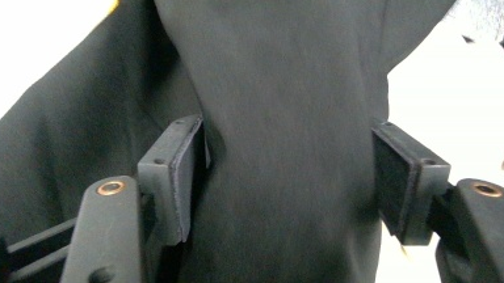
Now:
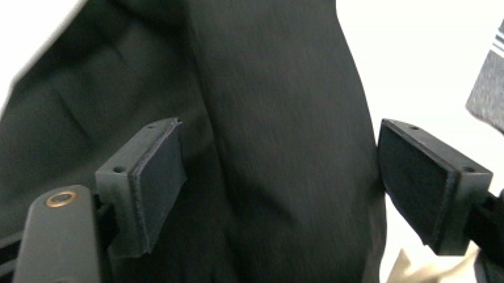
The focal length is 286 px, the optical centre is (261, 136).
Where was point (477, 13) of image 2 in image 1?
out of view
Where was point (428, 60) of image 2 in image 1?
out of view
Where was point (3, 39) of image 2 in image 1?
out of view
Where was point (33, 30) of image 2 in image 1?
out of view
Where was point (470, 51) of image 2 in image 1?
out of view
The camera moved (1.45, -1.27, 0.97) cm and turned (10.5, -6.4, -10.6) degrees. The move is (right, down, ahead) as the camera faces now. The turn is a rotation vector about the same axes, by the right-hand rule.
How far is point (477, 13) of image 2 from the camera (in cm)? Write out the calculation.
Same point in image 1: out of view, so can't triangulate
Depth ≈ 19.7 cm
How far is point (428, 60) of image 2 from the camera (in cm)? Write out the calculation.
Same point in image 1: out of view, so can't triangulate
Depth ≈ 18.1 cm
